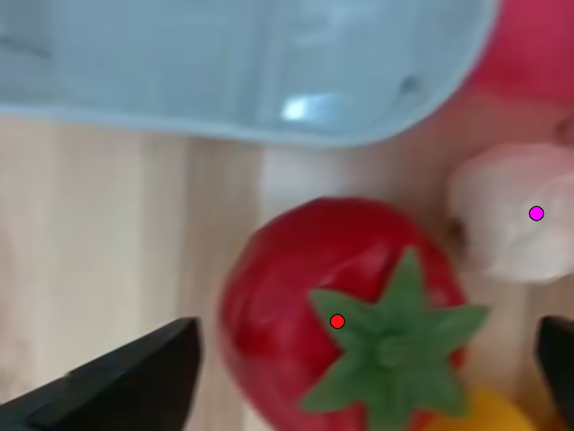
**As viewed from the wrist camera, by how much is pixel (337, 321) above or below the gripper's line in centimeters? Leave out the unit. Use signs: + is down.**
-1

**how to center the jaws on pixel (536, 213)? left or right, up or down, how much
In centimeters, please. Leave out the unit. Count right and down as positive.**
4, -3

